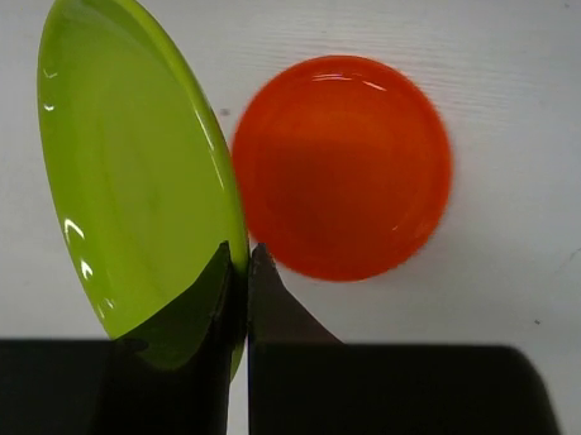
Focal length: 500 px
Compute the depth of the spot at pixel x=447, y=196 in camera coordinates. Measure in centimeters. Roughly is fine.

32 cm

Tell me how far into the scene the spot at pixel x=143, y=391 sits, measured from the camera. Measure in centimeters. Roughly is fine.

4 cm

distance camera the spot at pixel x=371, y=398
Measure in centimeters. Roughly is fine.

3 cm

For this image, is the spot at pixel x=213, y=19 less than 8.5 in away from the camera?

no

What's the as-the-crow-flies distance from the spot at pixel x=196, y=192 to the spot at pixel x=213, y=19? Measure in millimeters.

228 mm

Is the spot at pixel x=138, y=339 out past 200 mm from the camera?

no

